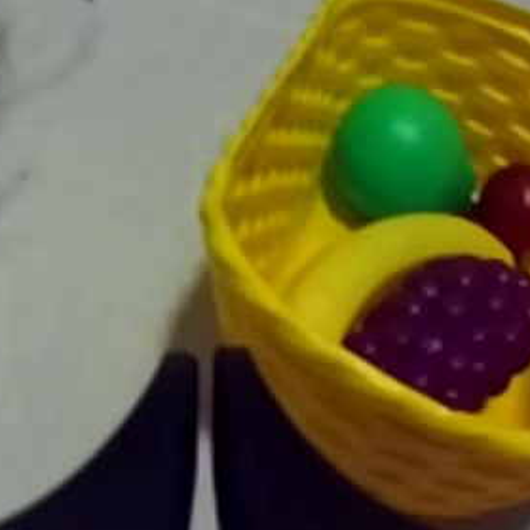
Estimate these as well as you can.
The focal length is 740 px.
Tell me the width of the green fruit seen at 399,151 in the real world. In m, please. about 0.066 m
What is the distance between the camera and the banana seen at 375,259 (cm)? about 31.5 cm
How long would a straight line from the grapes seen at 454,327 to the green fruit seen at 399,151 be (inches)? about 3.6 in
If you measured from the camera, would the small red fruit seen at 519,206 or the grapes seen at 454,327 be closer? the grapes
